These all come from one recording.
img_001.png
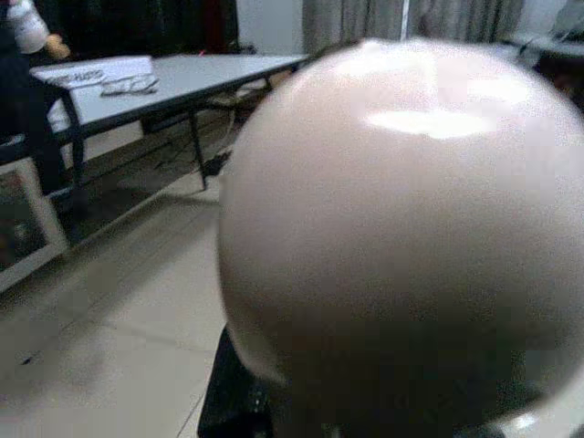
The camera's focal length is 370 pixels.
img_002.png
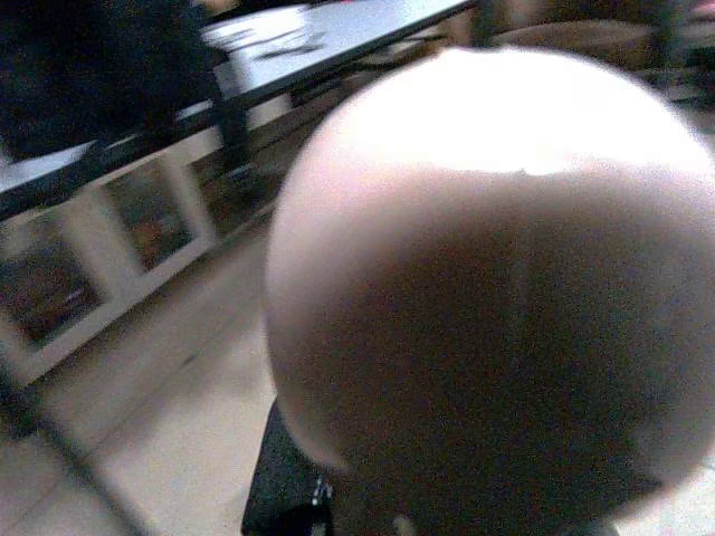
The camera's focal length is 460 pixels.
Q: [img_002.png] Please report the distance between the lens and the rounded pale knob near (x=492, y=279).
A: around 64mm
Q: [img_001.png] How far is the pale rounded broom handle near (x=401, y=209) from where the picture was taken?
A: around 58mm
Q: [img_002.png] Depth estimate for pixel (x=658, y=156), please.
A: around 70mm
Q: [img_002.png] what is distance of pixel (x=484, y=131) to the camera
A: around 71mm
